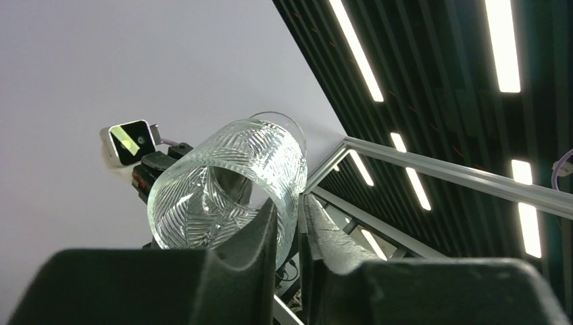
- Estimate the real-world distance between the spot at (442, 233) and the spot at (337, 288). (Unit: cm) Answer in a sentence.
- distance from the spot at (442, 233) to the spot at (337, 288) is roughly 409.6 cm
- What depth does the camera see the spot at (8, 160) at, in cm? Answer in a sentence.
- The depth of the spot at (8, 160) is 55.6 cm.
- Depth reading at the spot at (14, 256), in cm? Answer in a sentence.
- Looking through the camera, the spot at (14, 256) is about 59.8 cm away.
- Tell me the distance between the spot at (486, 28) and the spot at (14, 256). (Unit: cm) Answer in a sentence.
- The 3D distance between the spot at (486, 28) and the spot at (14, 256) comes to 196.3 cm.
- Please compute the straight-line distance between the spot at (8, 160) and the spot at (334, 191). (Unit: cm) Answer in a sentence.
- The distance from the spot at (8, 160) to the spot at (334, 191) is 502.9 cm.
- depth check: the spot at (442, 233) beyond the spot at (334, 191)?
- Nope.
- Need depth of the spot at (86, 212) from the camera. (Unit: cm) Answer in a sentence.
- The estimated depth of the spot at (86, 212) from the camera is 64.4 cm.
- What's farther from the viewpoint: the spot at (486, 28) or the spot at (337, 288)? Answer in a sentence.
- Of the spot at (486, 28) and the spot at (337, 288), the more remote from the camera is the spot at (486, 28).
